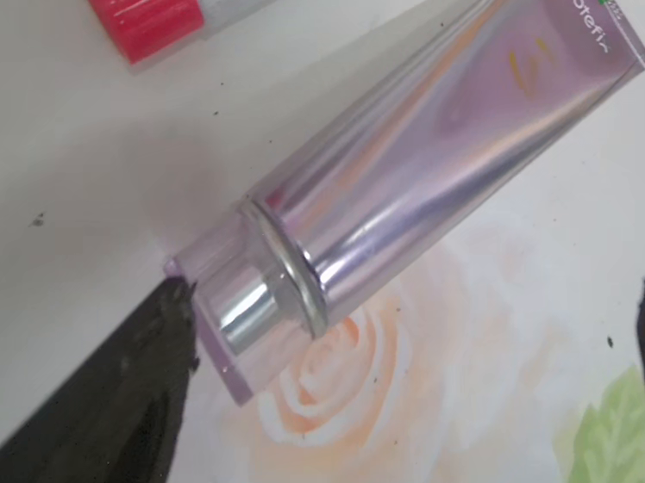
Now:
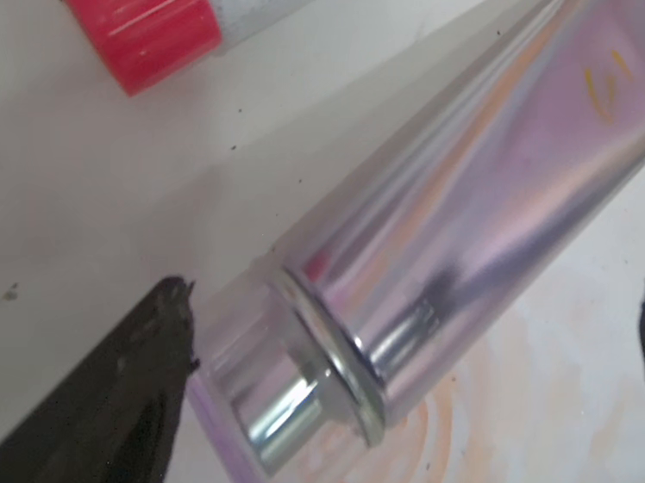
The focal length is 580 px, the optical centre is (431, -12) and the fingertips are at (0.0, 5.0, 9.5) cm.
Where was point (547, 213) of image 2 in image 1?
[474, 170]
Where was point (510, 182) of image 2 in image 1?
[444, 146]
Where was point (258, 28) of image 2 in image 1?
[237, 16]
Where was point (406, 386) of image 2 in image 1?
[345, 291]
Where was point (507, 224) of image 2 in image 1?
[440, 178]
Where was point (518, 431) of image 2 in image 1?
[455, 357]
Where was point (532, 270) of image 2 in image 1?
[458, 213]
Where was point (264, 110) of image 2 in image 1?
[242, 84]
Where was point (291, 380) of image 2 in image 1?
[254, 282]
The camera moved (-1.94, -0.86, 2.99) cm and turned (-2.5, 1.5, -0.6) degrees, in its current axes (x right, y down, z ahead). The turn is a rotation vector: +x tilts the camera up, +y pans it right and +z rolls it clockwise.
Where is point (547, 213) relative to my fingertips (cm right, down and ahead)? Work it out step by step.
Match in image 1: (474, 170)
Lens distortion: small
Without the rotation = (474, 170) rotated by (2.5, -1.5, 0.6) degrees = (457, 143)
Disparity in x = 457 - 547 = -90 px
Pixels from centre = 457 - 431 = 26 px
Depth = (focal length * move right - pixels from centre * move ahead) / disparity = (580 * (-1.94) - 26 * 2.99) / (-90) = (-1125.2 - 77.74) / (-90) = -1202.94 / (-90) = 13.4 cm
Right of the camera: about 2.7 cm
Down from the camera: about 4.9 cm
Offset = (right, down, depth) - fingertips = (2.7, 4.9, 13.4) - (0.0, 5.0, 9.5) = (2.7, -0.1, 3.9) cm
Would closing now pinch that exact spot? no
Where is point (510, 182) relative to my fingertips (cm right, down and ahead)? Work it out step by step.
Match in image 1: (444, 146)
Lens distortion: small
Without the rotation = (444, 146) rotated by (2.5, -1.5, 0.6) degrees = (427, 119)
Disparity in x = 427 - 510 = -83 px
Pixels from centre = 427 - 431 = -4 px
Depth = (focal length * move right - pixels from centre * move ahead) / disparity = (580 * (-1.94) - (-4) * 2.99) / (-83) = (-1125.2 - (-11.96)) / (-83) = -1113.24 / (-83) = 13.4 cm
Right of the camera: about 1.8 cm
Down from the camera: about 4.2 cm
Offset = (right, down, depth) - fingertips = (1.8, 4.2, 13.4) - (0.0, 5.0, 9.5) = (1.8, -0.8, 3.9) cm
Would closing now pinch that exact spot? no
